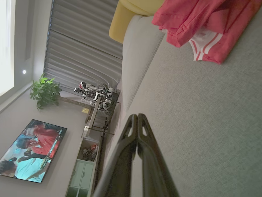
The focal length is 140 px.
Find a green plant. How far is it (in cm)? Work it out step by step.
Location: (44, 95)
Edge pixels: (35, 81), (56, 105)
Apparent size = sqrt((56 - 35)**2 + (105 - 81)**2) = 32 px
True size ~ 77.9 cm
Distance = focal length * true size / apparent size = 140 * 77.9 / 32 = 340.8 cm
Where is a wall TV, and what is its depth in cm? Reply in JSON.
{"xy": [28, 151], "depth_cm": 245.9}
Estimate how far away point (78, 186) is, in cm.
209.9
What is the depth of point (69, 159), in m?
2.726
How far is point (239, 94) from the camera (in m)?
0.156
